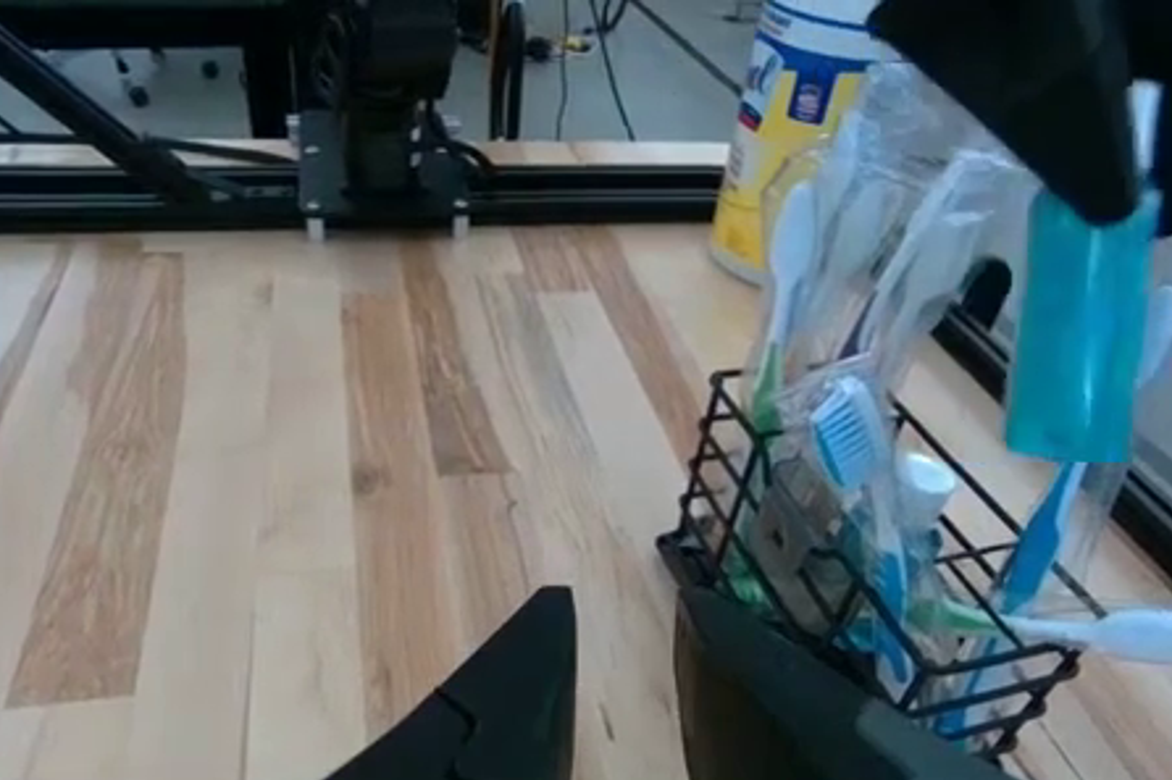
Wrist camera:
Please tell me how long the teal tube at <1076, 316> is. No need to be exact. Answer: 6 centimetres
From where this photo was taken, how far away is the teal tube at <1076, 316>? No need to be exact. Answer: 20 centimetres
